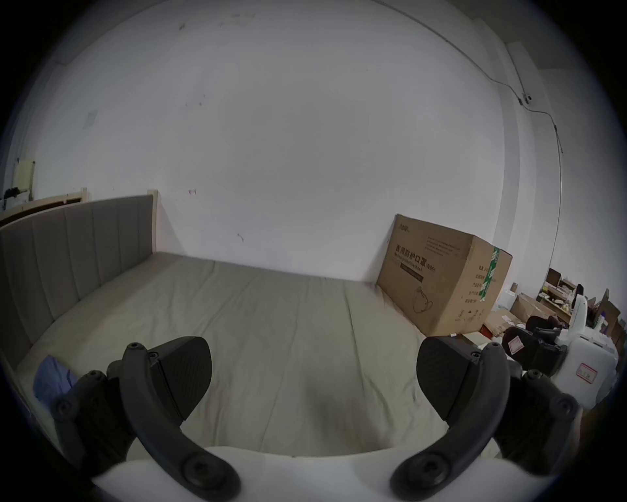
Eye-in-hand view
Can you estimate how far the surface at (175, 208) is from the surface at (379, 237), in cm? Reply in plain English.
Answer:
The surface at (379, 237) and the surface at (175, 208) sit about 130.7 centimetres from each other.
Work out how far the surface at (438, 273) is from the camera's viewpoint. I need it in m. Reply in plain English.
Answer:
In camera coordinates, the surface at (438, 273) has a depth of 0.736 metres.
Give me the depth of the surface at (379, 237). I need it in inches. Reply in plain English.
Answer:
Measured from the camera, the surface at (379, 237) is 45.9 inches away.
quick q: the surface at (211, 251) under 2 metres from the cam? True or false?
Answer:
True
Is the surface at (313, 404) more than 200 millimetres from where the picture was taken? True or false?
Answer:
True
